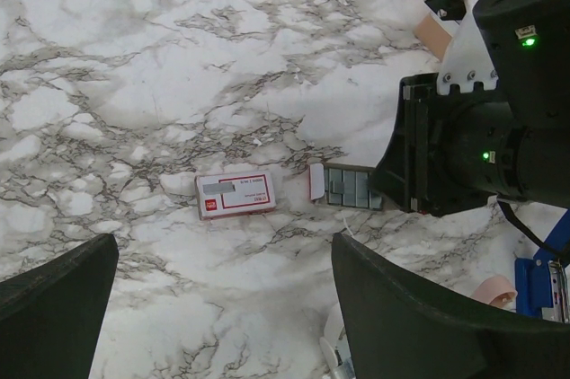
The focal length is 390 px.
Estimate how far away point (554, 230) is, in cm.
35.8
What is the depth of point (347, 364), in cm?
32.4
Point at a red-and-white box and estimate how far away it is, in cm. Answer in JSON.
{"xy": [236, 193], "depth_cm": 34.6}
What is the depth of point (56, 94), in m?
0.360
